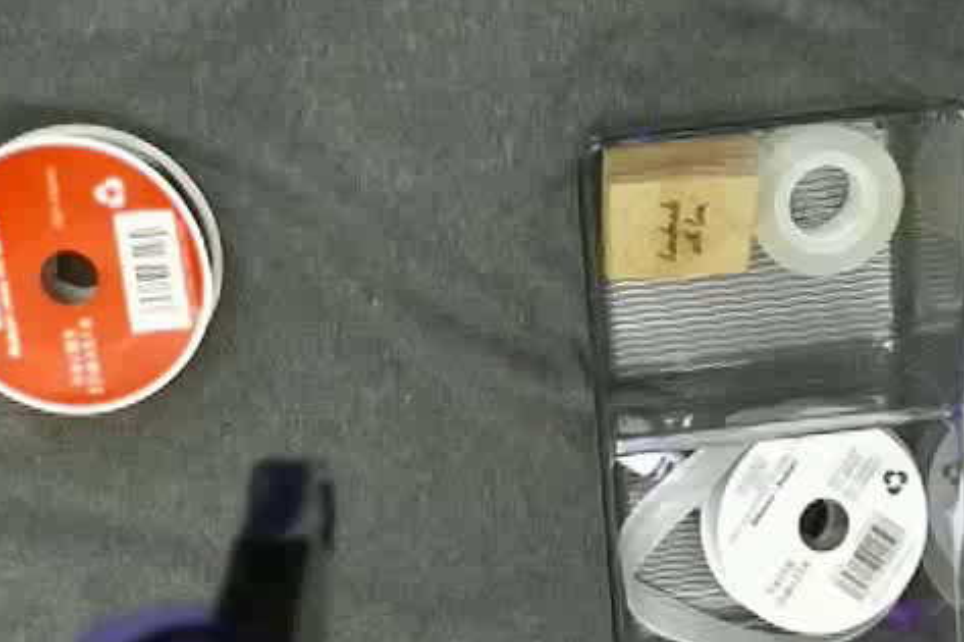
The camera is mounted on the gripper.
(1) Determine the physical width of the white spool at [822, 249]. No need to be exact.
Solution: 5 cm
